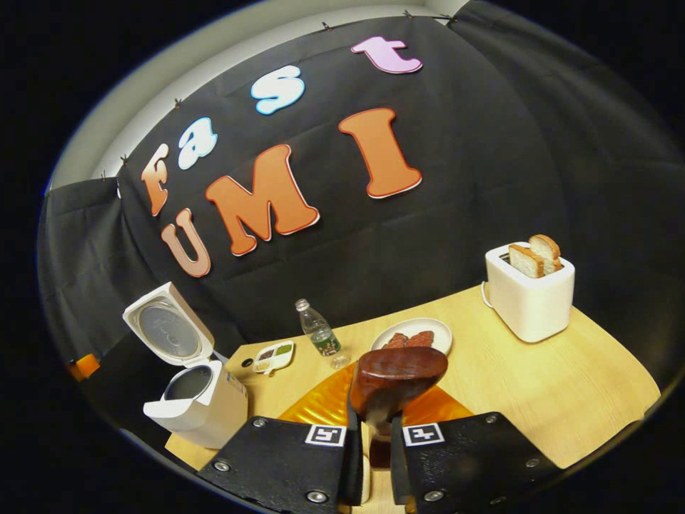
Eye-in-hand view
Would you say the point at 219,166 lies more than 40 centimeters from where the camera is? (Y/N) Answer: Y.
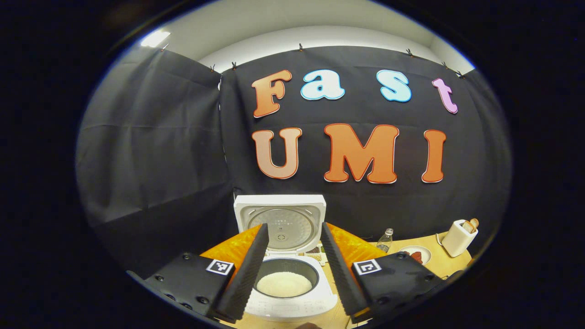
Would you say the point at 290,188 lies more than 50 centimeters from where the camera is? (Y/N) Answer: Y.
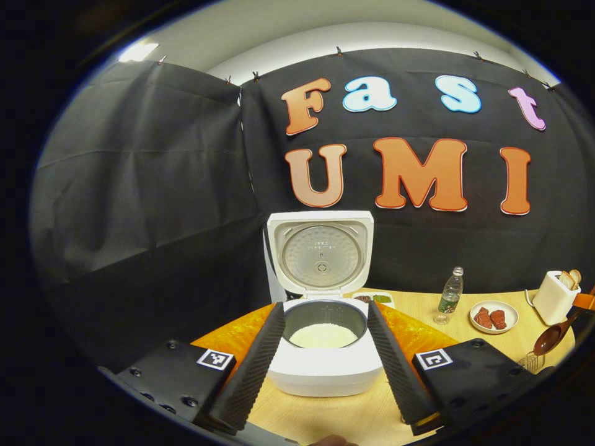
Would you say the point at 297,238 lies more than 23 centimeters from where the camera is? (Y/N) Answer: Y.
